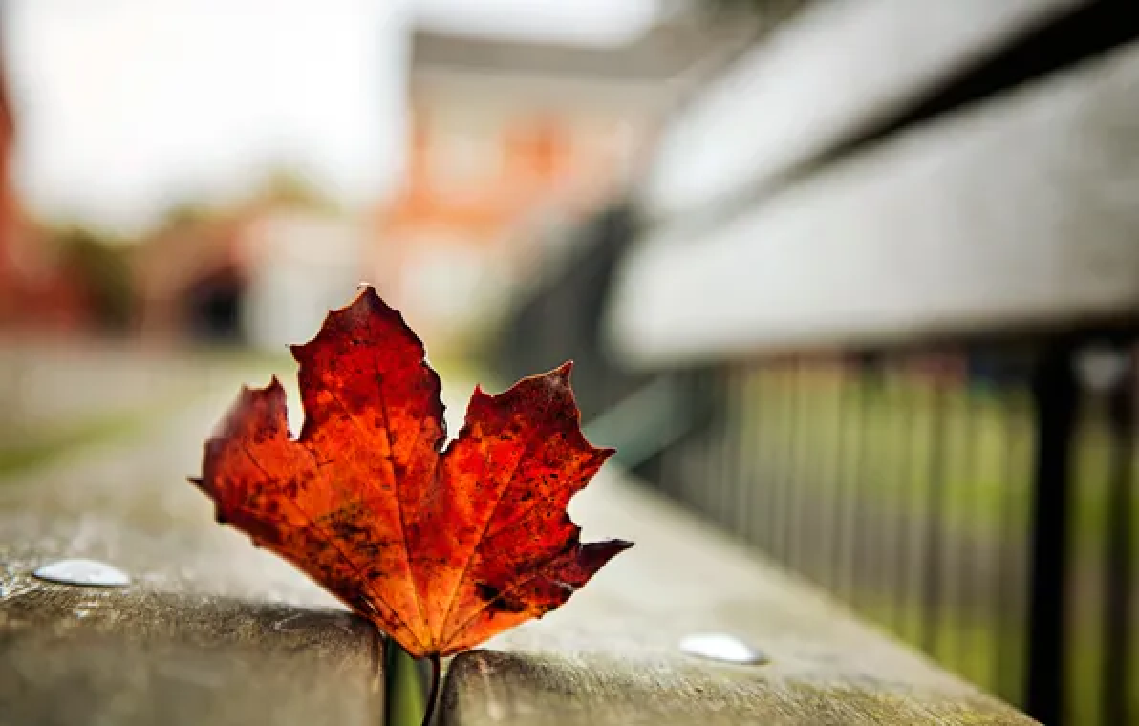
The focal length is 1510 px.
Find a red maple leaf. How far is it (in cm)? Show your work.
Position in the image: (409, 486)
Endpoints: (230, 413), (601, 566)
Size in the image = sqrt((601 - 230)^2 + (566 - 413)^2) = 401 px
True size: about 8.6 cm
Distance from the camera = focal length * true size / size in the image = 1510 * 8.6 / 401 = 32.4 cm
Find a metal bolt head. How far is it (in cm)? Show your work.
Position in the image: (83, 574)
Endpoints: (33, 572), (128, 577)
Size in the image = sqrt((128 - 33)^2 + (577 - 572)^2) = 95 px
True size: about 2.1 cm
Distance from the camera = focal length * true size / size in the image = 1510 * 2.1 / 95 = 33.4 cm
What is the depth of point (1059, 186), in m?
0.348
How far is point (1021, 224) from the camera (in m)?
0.352
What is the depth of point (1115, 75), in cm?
34.3
